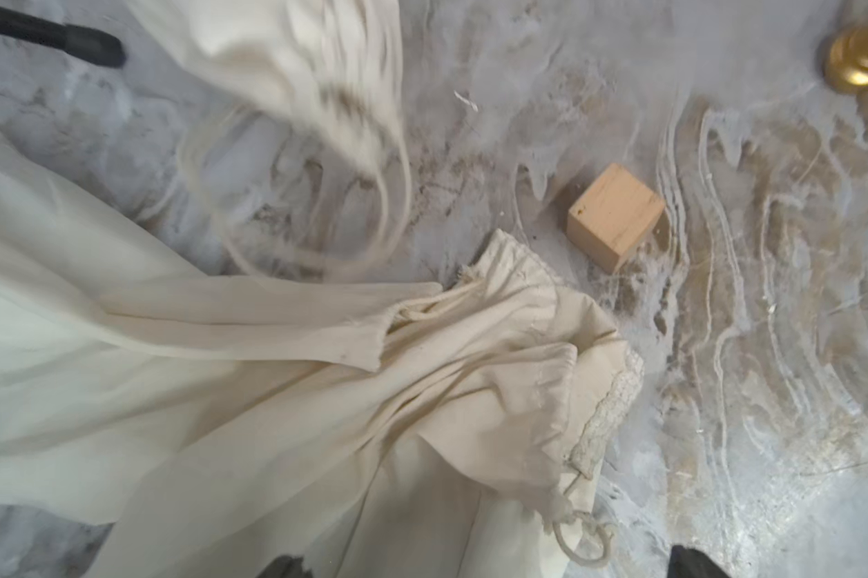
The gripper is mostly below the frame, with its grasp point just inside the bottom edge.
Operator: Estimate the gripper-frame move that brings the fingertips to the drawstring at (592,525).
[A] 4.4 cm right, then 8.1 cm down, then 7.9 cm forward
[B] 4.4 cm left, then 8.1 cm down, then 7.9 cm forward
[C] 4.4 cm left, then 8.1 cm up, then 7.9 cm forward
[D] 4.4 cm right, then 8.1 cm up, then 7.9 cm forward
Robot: A
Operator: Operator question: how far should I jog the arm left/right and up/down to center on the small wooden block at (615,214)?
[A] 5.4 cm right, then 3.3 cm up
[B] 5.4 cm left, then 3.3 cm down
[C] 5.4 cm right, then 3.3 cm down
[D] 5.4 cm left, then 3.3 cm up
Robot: A
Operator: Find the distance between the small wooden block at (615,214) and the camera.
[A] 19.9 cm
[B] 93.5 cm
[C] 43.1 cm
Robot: A
